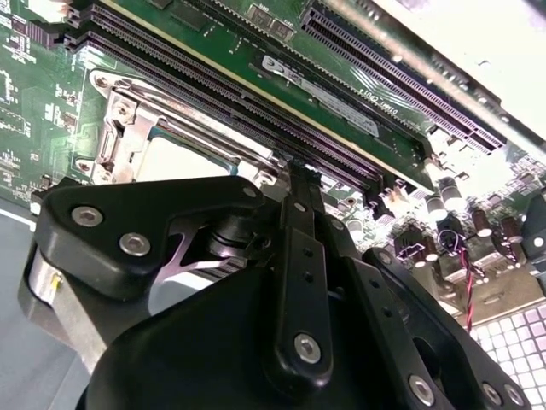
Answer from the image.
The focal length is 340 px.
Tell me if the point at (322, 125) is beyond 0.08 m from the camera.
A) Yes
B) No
A) Yes
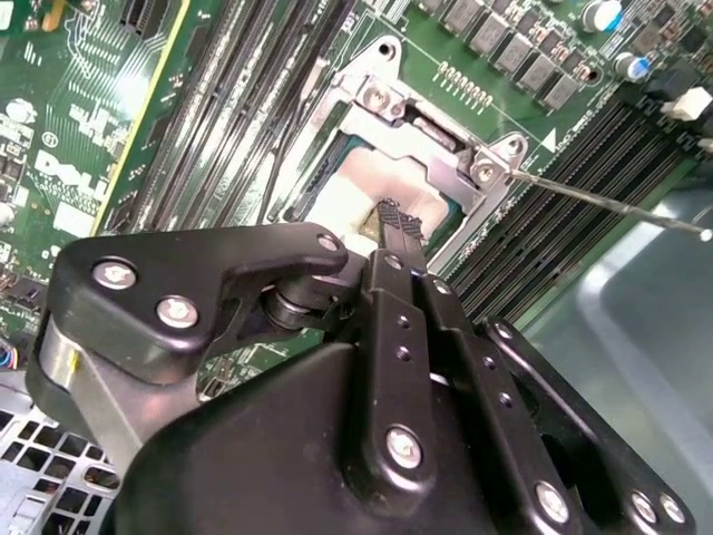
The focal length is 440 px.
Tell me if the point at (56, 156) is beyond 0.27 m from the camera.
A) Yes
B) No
B) No
